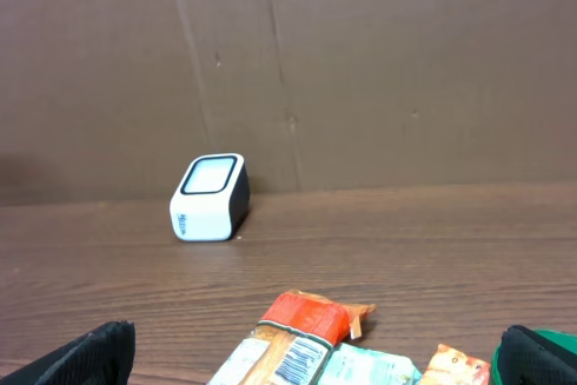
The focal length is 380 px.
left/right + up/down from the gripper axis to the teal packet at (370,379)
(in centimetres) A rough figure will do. Right: 4 cm, then down: 16 cm.
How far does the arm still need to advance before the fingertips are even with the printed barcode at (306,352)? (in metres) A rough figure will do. Approx. 0.14 m.
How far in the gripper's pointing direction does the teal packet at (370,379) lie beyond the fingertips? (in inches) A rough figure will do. Approx. 5 in.
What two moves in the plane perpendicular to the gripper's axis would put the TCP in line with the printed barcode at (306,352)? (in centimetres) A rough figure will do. Left: 1 cm, then down: 15 cm.
